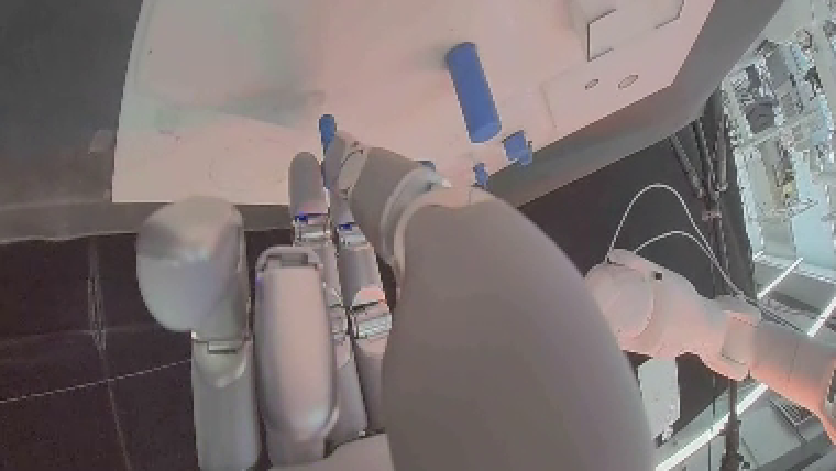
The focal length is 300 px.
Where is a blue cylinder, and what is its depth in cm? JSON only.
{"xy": [474, 91], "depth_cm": 12.8}
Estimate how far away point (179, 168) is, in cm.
14.0
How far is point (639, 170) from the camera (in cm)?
63.3
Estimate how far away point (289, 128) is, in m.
0.161
